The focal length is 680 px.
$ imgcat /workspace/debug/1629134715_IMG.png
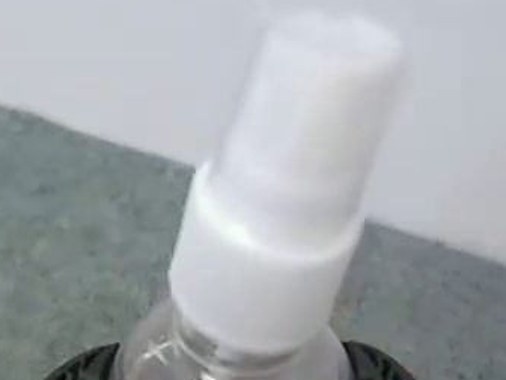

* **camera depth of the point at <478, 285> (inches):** 13.5
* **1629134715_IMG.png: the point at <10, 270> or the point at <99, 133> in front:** point at <10, 270>
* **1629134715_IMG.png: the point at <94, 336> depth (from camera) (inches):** 11.6
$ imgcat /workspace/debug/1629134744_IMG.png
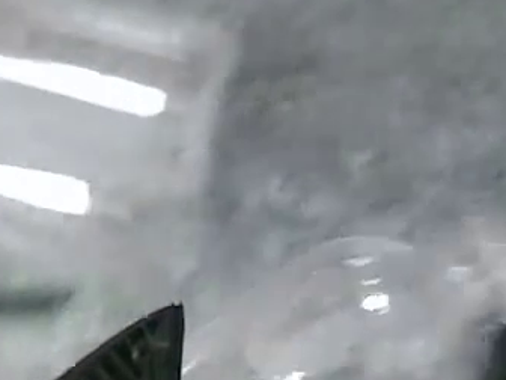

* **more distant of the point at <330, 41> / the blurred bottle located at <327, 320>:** blurred bottle located at <327, 320>
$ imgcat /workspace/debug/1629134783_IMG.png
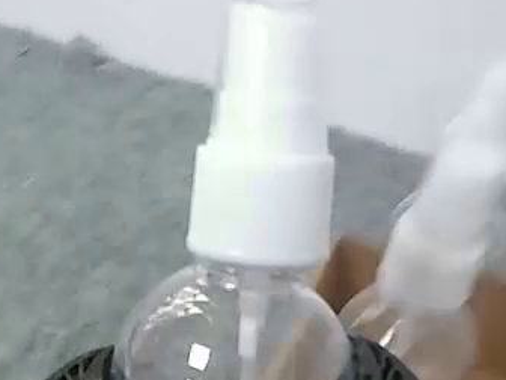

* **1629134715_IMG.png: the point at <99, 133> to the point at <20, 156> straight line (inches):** 1.8
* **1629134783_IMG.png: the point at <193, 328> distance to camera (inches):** 4.3
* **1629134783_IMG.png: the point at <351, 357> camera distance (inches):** 4.7
